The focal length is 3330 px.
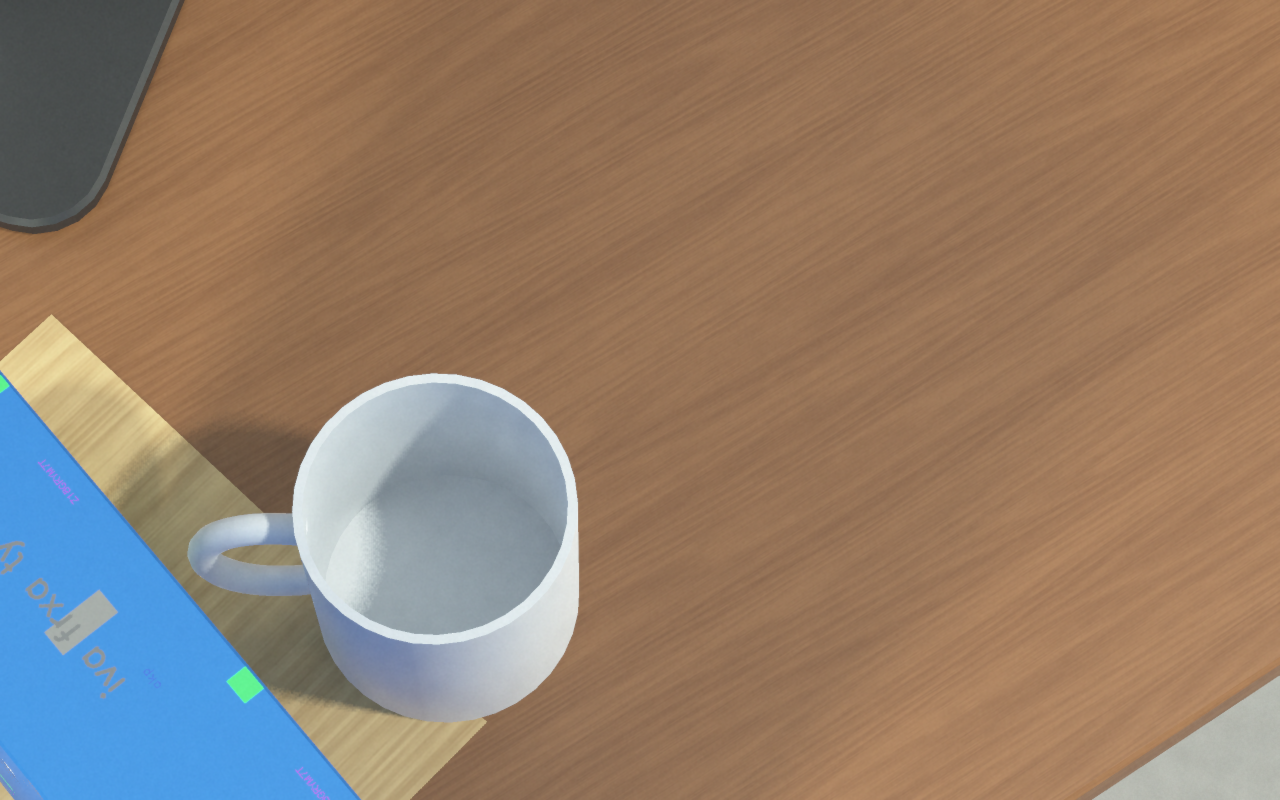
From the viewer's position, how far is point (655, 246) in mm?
1157

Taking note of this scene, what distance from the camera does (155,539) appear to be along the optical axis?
111.8 cm

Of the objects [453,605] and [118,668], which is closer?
[118,668]

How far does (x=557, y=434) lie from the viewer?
1.13 meters

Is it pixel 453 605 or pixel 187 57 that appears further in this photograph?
pixel 187 57

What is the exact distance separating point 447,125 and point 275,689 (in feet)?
0.69

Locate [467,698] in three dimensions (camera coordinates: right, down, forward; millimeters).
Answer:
(-55, 96, 1072)

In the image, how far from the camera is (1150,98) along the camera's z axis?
46.41 inches

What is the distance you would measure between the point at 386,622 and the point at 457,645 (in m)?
0.10

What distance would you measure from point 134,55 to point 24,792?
359 millimetres

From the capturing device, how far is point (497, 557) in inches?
43.80

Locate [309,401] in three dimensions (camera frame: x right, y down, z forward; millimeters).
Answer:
(-113, 1, 1136)

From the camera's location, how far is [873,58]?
1.18 metres

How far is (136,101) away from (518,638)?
10.27 inches

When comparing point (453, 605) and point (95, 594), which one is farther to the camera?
point (453, 605)

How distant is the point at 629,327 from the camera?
1146 millimetres

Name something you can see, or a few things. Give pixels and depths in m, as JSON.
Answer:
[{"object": "mug", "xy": [425, 546], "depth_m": 1.114}]

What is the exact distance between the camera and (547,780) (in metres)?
1.09
